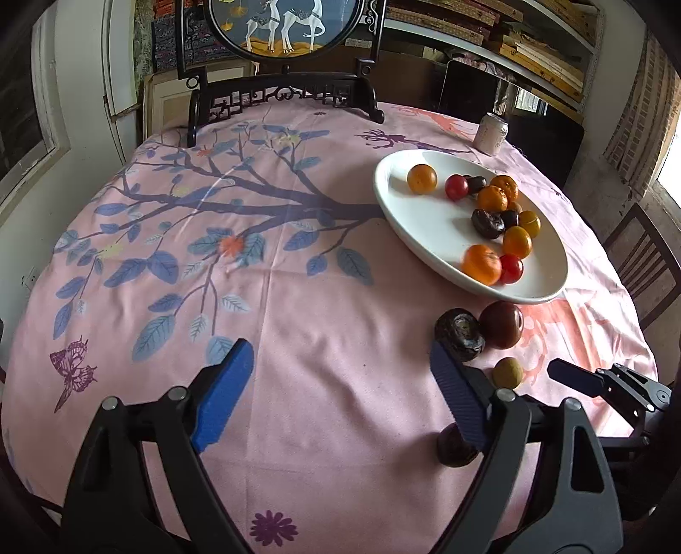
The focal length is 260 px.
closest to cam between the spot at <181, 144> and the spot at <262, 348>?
spot at <262, 348>
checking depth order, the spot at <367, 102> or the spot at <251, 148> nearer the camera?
spot at <251, 148>
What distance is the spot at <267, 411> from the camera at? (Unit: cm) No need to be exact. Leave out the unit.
14
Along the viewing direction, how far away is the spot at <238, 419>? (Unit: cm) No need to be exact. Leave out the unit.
13
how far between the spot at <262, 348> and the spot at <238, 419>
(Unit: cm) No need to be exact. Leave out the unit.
5
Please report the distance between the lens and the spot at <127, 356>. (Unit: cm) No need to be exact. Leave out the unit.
14
